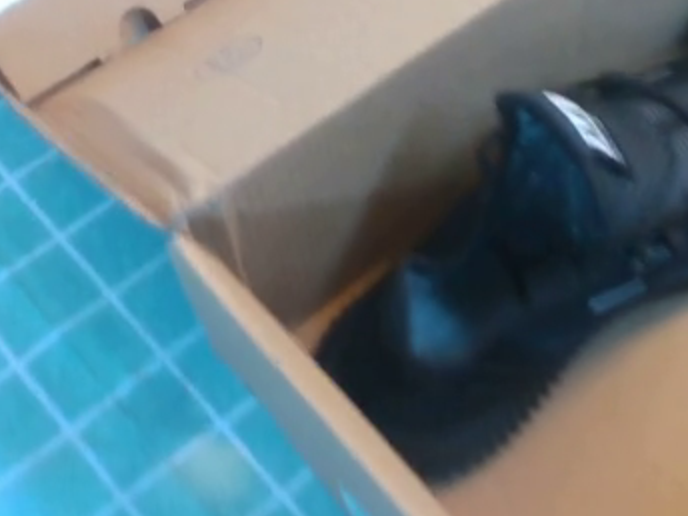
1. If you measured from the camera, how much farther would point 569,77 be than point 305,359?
Around 0.13 m
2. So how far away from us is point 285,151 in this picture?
Around 0.41 m
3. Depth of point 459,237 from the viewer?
Around 0.46 m
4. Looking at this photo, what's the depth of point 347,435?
Around 0.34 m
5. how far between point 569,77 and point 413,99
Around 0.09 m
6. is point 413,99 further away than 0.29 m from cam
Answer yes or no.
Yes
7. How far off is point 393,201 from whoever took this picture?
Around 0.48 m
